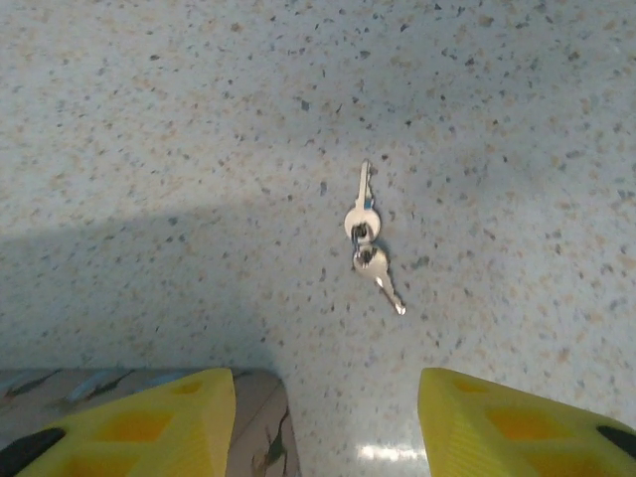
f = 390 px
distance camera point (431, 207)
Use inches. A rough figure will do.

6

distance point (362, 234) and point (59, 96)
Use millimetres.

158

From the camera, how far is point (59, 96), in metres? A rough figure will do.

0.18

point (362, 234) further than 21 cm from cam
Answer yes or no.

no

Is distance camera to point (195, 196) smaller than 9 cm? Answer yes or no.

no

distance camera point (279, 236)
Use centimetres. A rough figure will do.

16

